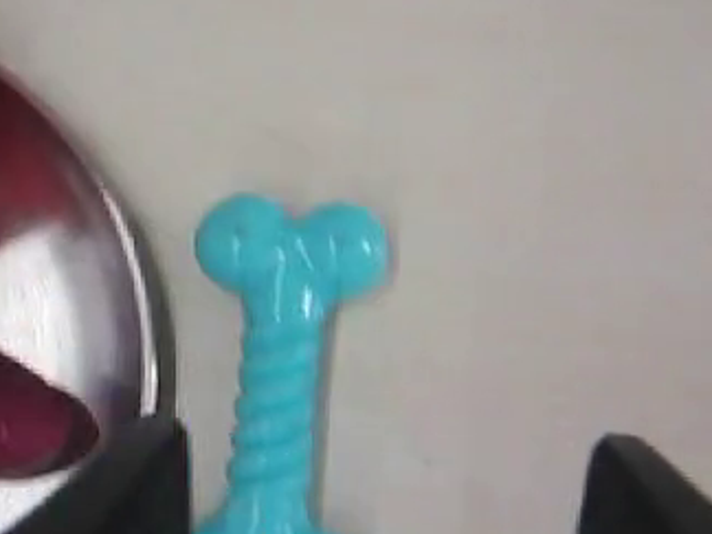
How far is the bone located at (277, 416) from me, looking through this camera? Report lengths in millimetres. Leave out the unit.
319
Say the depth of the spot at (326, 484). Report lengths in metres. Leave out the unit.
0.336
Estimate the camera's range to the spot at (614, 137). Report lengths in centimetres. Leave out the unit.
36.0
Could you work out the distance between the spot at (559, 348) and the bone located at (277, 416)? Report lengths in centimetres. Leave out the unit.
9.4
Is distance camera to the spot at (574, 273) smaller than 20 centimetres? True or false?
false
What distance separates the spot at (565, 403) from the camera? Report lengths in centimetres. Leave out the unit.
34.3
